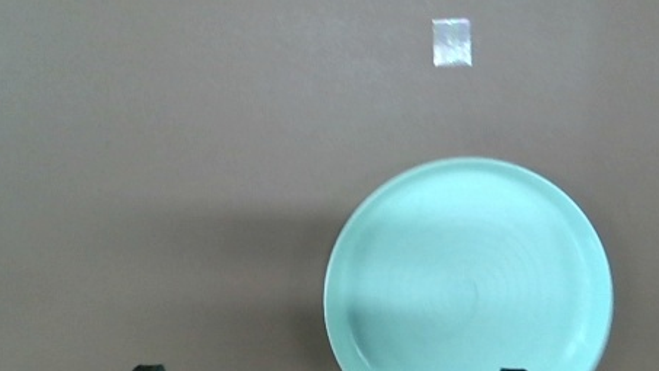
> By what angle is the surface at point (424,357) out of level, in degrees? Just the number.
3
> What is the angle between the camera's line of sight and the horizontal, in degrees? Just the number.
83
